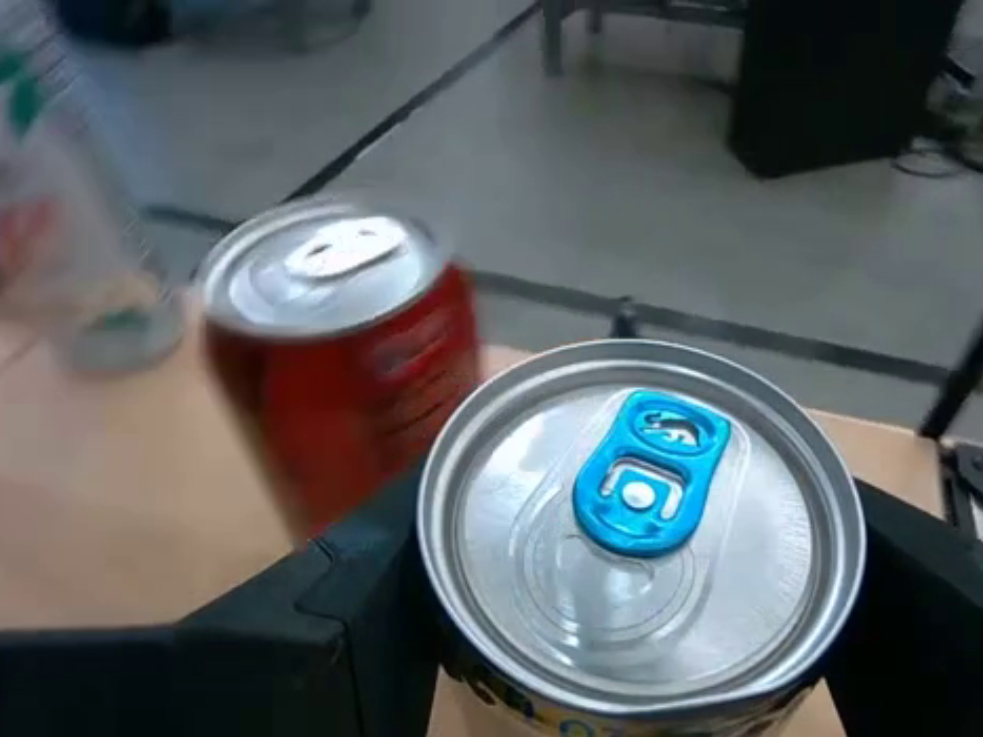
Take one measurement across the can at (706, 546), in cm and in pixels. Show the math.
Real span ≈ 5.0 cm
Endpoints: (422, 549), (864, 545)
Apparent span = √((864 − 422)² + (549 − 545)²) = 442 px
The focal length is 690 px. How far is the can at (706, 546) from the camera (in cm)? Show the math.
Depth = focal length × real span ÷ apparent span = 690 × 5.0 ÷ 442 = 7.8 cm
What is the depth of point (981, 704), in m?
0.06
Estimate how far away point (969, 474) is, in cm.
28.9
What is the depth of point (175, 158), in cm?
226.9
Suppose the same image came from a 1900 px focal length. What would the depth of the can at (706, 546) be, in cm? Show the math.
Depth = focal length × real span ÷ apparent span = 1900 × 5.0 ÷ 442 = 21.5 cm
